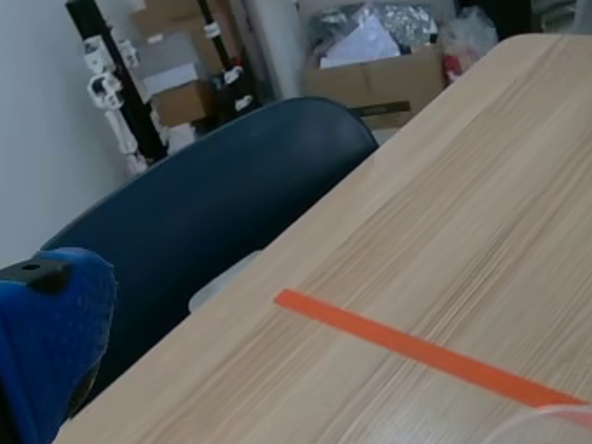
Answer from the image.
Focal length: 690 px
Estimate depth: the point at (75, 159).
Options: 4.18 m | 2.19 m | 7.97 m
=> 2.19 m
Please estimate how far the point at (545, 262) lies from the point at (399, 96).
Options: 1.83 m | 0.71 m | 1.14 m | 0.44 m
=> 1.83 m
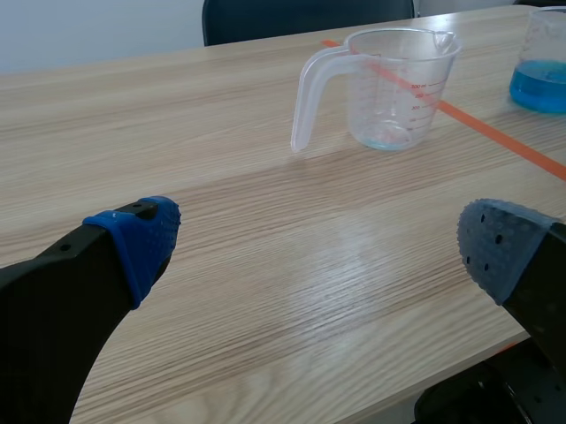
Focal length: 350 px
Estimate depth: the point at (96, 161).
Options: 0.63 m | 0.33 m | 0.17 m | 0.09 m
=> 0.33 m
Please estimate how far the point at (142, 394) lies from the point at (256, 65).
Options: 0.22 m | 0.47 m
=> 0.47 m
